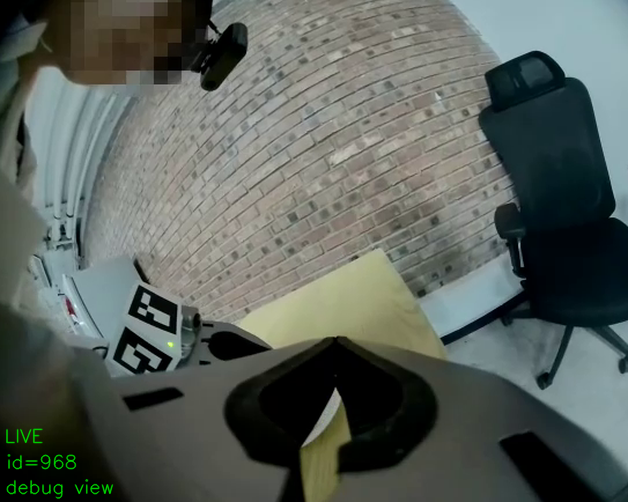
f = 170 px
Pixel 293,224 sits 0.766 m from the camera.
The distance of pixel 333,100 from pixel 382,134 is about 0.246 m.
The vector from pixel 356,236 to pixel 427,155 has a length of 0.449 m.
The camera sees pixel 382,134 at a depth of 0.574 m.
